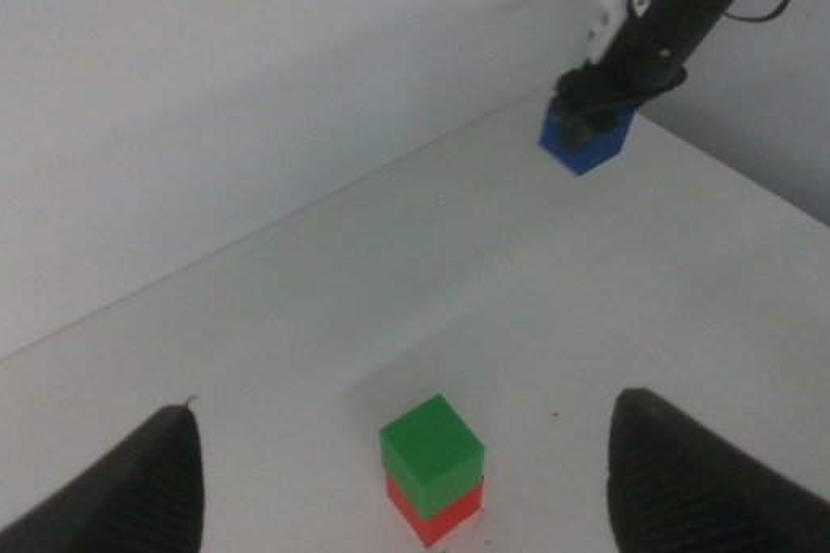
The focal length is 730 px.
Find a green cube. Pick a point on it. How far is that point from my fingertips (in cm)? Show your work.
Where the fingertips would meet: at (404, 453), depth ≈ 11.9 cm
Green cube: at (433, 450), depth ≈ 47.3 cm
Forward = object depth - fingertip depth = 47.3 - 11.9 = 35.4 cm
Right of the fingertips ≈ 3.0 cm
Down from the fingertips ≈ 9.0 cm
Total distance = sqrt(forward^2 + right^2 + down^2) = sqrt(35.4^2 + 3.0^2 + 9.0^2) = 36.6 cm
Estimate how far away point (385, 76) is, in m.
0.761
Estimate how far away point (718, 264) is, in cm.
70.4
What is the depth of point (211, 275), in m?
0.736
